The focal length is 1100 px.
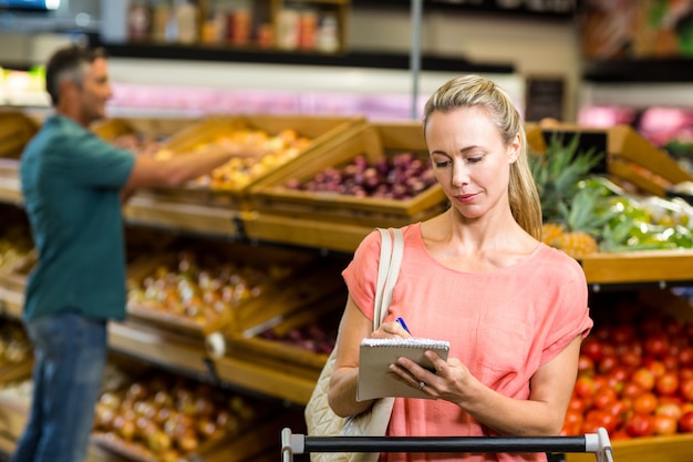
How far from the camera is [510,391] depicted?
2.28 metres

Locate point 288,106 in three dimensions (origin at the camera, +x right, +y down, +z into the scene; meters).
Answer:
(-0.46, -0.97, 8.67)

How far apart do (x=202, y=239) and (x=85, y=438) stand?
1.65 meters

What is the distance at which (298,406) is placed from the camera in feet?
14.0

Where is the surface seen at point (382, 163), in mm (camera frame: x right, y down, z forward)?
(149, -280, 4574)

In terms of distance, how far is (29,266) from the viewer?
6.15 meters

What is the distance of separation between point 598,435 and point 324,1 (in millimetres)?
9149

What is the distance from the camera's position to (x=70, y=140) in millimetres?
4465

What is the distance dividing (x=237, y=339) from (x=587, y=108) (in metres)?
8.56

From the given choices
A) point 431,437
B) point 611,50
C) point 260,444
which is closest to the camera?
point 431,437

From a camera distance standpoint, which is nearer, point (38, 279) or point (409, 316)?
point (409, 316)

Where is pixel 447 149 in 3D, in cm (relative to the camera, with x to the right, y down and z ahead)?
(20, -17, 223)

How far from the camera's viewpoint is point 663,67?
11172mm

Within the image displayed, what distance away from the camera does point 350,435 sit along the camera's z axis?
227 cm

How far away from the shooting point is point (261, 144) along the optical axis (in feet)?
18.1

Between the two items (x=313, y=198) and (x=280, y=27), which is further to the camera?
(x=280, y=27)

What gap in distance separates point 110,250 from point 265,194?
70 cm

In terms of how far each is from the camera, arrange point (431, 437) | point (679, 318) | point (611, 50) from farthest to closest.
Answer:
1. point (611, 50)
2. point (679, 318)
3. point (431, 437)

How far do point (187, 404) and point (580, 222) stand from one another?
2.40 meters

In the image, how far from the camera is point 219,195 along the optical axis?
4.78 m

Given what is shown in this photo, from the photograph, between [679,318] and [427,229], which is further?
[679,318]

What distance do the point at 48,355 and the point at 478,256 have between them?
8.81 ft

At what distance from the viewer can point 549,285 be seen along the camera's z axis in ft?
7.56
